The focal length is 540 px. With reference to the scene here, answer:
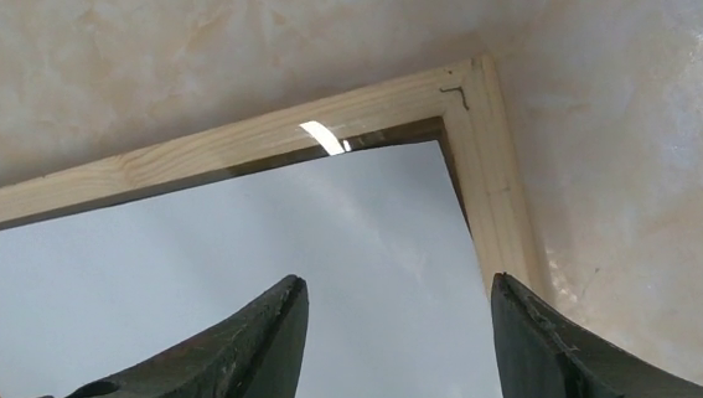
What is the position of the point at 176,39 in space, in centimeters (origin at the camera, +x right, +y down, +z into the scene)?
(-6.6, -6.1, 21.4)

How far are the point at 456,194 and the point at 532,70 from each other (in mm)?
45

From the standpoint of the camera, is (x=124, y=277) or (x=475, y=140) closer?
(x=475, y=140)

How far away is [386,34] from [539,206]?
0.08 meters

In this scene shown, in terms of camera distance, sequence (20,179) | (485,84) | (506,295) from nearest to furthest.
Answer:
(506,295), (485,84), (20,179)

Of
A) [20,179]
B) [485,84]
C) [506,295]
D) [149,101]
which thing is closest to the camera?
[506,295]

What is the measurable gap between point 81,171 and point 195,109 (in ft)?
0.19

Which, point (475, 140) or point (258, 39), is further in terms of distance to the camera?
point (258, 39)

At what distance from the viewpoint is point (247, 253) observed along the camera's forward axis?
8.46 inches

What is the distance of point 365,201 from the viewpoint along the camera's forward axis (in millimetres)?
188

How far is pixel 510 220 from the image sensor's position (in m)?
0.16

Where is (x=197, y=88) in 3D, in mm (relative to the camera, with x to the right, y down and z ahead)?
(-59, -43, 217)

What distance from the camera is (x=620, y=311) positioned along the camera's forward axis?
17.2 centimetres

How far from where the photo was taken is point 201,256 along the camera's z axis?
0.740 feet

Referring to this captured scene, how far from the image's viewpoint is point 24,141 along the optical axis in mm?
265

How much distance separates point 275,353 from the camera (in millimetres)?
114

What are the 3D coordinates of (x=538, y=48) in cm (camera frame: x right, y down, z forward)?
(5.8, -4.6, 16.0)

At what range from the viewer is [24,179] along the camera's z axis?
0.27 meters

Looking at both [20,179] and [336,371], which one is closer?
[336,371]

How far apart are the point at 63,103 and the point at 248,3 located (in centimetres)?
10.5

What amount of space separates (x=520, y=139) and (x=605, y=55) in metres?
0.04

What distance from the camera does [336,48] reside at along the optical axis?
0.19 m

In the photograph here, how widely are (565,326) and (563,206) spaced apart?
0.08 m
